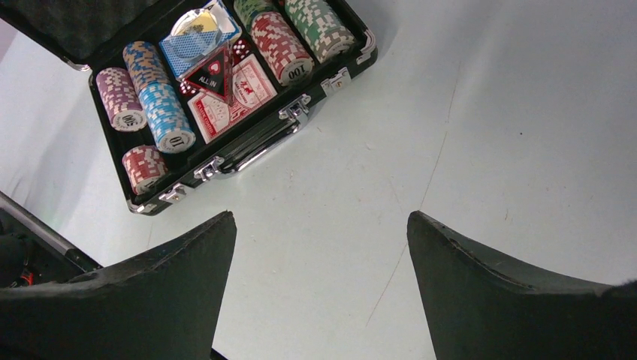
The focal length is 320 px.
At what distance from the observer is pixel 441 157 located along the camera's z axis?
0.960 feet

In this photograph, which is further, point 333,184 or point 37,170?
point 37,170

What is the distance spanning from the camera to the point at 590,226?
0.822ft

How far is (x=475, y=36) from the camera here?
0.306 metres

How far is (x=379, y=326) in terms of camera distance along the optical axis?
27.8cm

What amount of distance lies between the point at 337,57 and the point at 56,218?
406 millimetres

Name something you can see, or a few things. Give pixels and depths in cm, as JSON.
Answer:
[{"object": "triangle", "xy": [211, 75], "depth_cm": 33.5}, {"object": "smooth table", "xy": [488, 149], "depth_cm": 28.2}, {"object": "metal latches", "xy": [295, 109], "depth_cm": 30.1}, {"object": "handle", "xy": [261, 149], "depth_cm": 33.6}]

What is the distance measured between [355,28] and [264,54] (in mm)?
91

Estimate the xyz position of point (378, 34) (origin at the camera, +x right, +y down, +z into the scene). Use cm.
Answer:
(5.9, -15.3, 33.6)

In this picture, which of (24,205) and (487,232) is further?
(24,205)

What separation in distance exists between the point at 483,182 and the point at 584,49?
146 millimetres

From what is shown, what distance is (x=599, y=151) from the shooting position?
25.9 centimetres

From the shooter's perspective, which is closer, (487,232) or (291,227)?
(487,232)

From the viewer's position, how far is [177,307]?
3.62 inches

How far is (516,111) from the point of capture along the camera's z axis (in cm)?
28.3

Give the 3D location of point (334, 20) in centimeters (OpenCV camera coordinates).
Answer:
(1.2, -14.8, 29.8)

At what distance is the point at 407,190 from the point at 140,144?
30.6cm

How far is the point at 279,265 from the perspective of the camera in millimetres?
314
